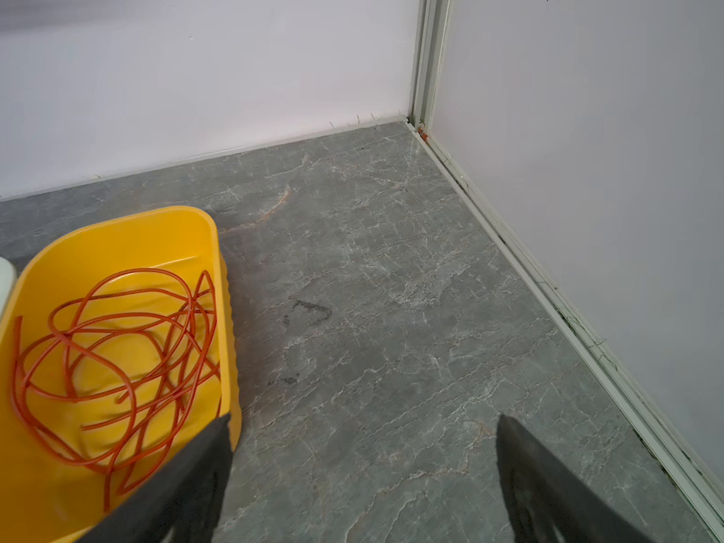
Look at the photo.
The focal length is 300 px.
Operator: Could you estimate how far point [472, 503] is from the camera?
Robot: About 0.229 meters from the camera.
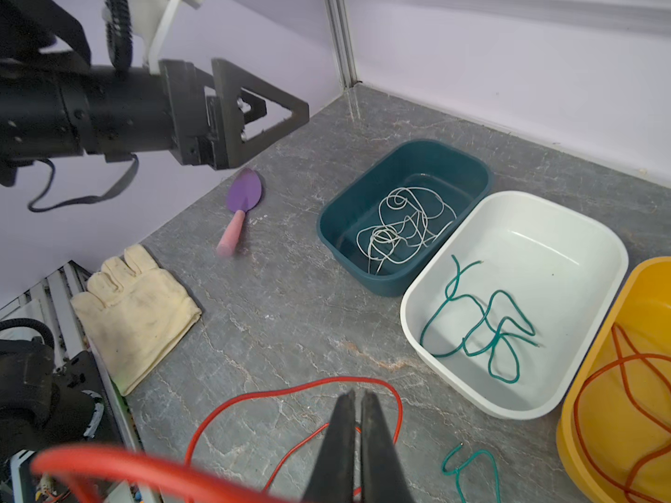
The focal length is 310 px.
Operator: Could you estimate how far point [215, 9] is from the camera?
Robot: About 0.570 meters from the camera.
